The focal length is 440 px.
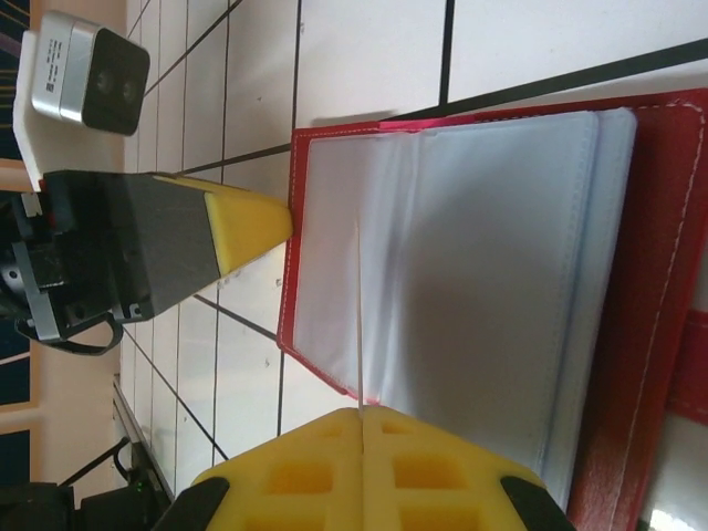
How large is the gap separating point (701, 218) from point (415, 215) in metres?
0.072

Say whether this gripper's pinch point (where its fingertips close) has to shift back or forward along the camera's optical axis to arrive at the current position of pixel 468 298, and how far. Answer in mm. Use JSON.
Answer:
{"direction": "forward", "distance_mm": 25}

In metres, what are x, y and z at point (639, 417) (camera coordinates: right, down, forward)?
(0.061, 0.031, 0.092)

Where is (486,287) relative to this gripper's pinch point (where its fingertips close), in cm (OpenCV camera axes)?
(3.2, -3.0, 2.0)

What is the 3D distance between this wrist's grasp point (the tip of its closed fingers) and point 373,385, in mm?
57

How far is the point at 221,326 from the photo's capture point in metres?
0.303

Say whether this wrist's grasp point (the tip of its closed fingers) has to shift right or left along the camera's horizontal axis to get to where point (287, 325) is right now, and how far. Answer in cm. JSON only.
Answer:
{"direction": "left", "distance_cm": 3.4}

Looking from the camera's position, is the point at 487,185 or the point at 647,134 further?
the point at 487,185

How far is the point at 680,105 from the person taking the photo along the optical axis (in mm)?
86

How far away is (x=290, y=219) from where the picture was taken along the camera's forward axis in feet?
0.681

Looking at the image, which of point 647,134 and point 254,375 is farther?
point 254,375

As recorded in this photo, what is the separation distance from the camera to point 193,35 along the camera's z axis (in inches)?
13.85

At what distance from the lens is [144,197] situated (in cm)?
17.8

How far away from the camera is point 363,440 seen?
7.4 cm

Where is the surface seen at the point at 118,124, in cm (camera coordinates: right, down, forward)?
(-11.1, -6.9, 20.5)

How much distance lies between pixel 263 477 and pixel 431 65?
13.1cm

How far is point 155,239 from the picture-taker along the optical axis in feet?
0.595

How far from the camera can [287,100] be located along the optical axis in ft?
0.734

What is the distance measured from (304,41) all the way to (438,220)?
0.438 ft

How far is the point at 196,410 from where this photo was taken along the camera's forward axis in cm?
35.0

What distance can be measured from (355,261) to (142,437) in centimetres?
49.2

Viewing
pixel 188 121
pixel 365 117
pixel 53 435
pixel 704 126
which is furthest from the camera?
pixel 53 435

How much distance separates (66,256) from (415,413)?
0.147m

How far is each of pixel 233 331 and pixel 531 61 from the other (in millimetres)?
231

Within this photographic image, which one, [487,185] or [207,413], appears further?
[207,413]

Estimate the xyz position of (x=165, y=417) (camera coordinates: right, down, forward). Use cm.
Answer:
(-18.9, 14.8, 43.6)

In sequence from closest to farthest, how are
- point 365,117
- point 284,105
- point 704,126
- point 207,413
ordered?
1. point 704,126
2. point 365,117
3. point 284,105
4. point 207,413
